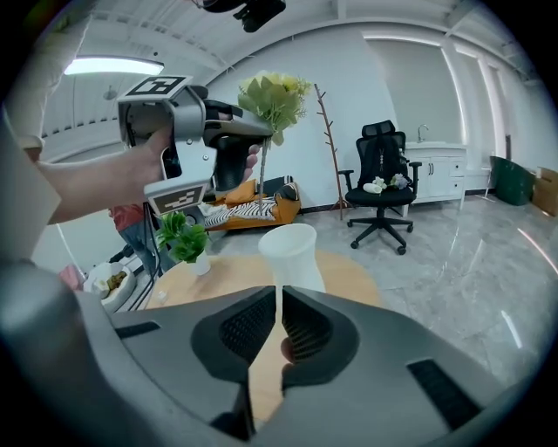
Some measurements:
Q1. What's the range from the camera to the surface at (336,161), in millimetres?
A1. 1598 millimetres.

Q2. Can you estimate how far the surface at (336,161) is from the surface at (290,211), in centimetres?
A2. 95.0 centimetres.

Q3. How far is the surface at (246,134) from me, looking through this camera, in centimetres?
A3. 15.1 centimetres.

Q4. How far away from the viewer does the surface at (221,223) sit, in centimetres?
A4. 191.7 centimetres.

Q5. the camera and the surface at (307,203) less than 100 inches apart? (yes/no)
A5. Yes.

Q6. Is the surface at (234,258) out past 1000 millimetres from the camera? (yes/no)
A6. No.

